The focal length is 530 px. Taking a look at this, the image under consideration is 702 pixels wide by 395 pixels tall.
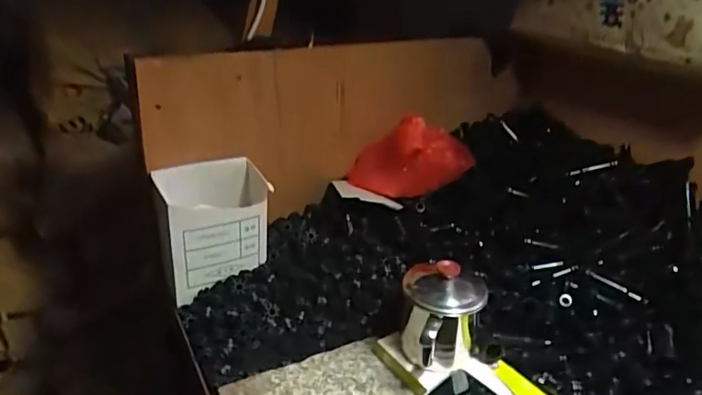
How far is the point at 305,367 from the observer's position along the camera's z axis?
55.4cm

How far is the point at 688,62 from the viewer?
0.555 meters

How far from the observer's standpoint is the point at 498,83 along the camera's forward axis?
836 mm

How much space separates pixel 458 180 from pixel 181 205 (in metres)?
0.387

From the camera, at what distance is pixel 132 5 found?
3.664 ft

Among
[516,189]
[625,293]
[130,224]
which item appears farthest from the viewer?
[130,224]

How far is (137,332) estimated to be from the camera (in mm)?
1033

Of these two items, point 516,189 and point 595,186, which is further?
point 516,189

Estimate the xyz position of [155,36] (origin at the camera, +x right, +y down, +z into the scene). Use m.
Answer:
(-0.425, -0.351, 1.146)

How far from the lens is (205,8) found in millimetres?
1146

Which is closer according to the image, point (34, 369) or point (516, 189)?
point (516, 189)

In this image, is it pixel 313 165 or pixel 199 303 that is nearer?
pixel 199 303

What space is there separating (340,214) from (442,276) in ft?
0.766

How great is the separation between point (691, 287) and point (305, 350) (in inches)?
16.39

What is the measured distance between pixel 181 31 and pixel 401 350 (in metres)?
0.918

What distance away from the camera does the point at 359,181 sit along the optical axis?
775 mm

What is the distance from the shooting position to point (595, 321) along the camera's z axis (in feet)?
1.844

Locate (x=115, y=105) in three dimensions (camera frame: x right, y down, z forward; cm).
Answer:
(-43.8, -17.1, 97.6)

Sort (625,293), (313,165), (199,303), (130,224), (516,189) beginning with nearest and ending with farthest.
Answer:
(625,293)
(199,303)
(313,165)
(516,189)
(130,224)

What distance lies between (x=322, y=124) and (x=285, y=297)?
0.699 ft

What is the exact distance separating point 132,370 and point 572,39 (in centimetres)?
100.1

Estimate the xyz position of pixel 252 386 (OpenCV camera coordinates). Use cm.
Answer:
(-9.8, 18.8, 52.4)

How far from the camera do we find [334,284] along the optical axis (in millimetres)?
642
